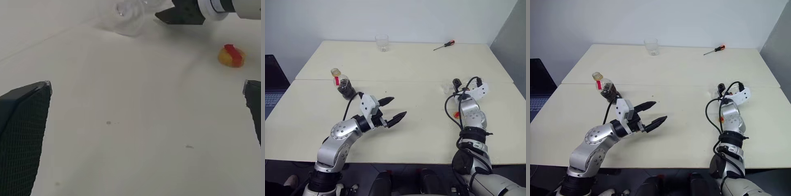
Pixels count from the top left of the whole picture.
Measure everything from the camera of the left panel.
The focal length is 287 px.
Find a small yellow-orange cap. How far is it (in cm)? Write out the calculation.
Position in the image: (230, 55)
Edges: (221, 50), (243, 64)
Apparent size = sqrt((243 - 221)**2 + (64 - 50)**2) = 26 px
Real size ~ 3.0 cm
Depth = focal length * real size / apparent size = 287 * 3.0 / 26 = 33.1 cm
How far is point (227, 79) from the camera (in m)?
0.316
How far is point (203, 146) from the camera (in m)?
0.234
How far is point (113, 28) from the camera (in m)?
0.404
